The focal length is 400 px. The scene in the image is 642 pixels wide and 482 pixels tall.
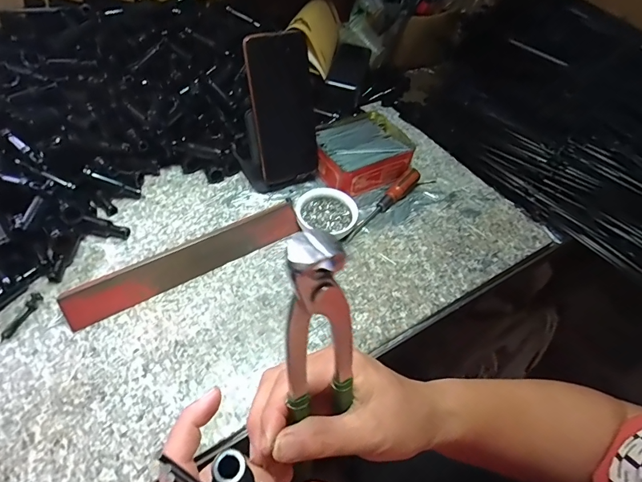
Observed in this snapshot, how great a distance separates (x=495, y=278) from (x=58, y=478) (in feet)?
1.530

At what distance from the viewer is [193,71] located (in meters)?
0.563

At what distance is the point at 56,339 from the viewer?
0.366 m

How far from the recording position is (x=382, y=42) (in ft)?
2.410

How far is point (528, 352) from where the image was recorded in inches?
34.92

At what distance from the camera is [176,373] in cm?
35.9

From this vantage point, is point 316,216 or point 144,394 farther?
point 316,216

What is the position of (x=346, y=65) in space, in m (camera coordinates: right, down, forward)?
(0.042, -0.294, 0.668)

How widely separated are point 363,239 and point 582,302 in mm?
890

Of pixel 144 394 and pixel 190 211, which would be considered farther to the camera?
pixel 190 211

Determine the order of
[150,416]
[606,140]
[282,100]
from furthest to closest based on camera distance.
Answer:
[606,140]
[282,100]
[150,416]

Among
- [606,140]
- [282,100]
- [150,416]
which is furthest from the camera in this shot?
[606,140]

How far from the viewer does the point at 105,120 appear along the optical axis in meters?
0.490

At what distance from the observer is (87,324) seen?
14.83 inches

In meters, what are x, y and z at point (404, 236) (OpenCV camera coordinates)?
(0.103, -0.006, 0.499)

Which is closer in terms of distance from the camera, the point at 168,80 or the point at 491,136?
the point at 168,80

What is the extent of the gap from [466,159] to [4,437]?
2.068 ft

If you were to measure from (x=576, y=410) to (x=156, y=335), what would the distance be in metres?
0.366

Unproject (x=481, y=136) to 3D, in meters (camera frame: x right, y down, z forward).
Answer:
(0.243, -0.159, 0.612)

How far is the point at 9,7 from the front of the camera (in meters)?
0.512

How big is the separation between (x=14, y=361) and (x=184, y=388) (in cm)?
15.9

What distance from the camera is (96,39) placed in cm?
50.9

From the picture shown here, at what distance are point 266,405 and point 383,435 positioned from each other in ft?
0.230
